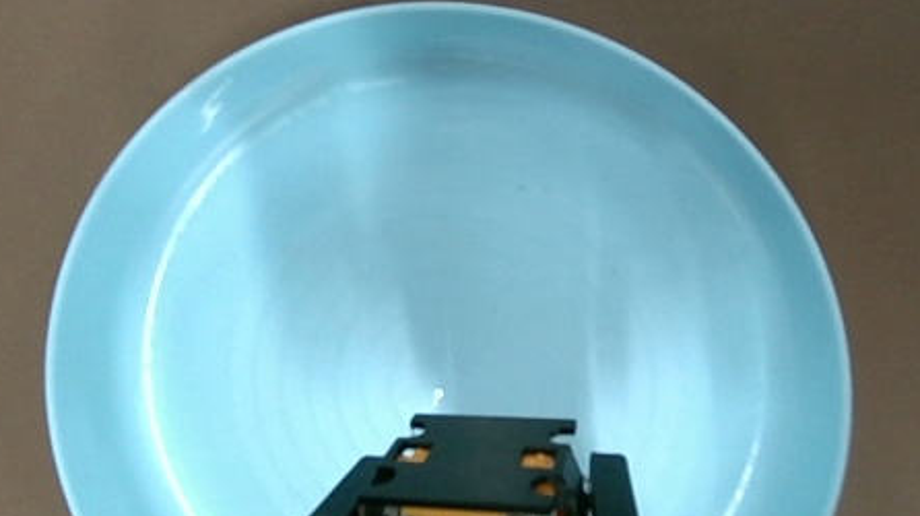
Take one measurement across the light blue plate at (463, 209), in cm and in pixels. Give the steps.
True size ≈ 17.5 cm
Edges: (57, 292), (834, 297)
Apparent size = √((834 − 57)² + (297 − 292)²) = 777 px
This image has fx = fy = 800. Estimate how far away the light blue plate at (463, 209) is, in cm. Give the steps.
Depth = focal length × true size ÷ apparent size = 800 × 17.5 ÷ 777 = 18.0 cm
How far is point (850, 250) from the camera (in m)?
0.19
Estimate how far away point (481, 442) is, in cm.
14.4
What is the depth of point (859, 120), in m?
0.19
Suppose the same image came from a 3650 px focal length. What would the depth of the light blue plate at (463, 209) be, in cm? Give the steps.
Depth = focal length × true size ÷ apparent size = 3650 × 17.5 ÷ 777 = 82.2 cm
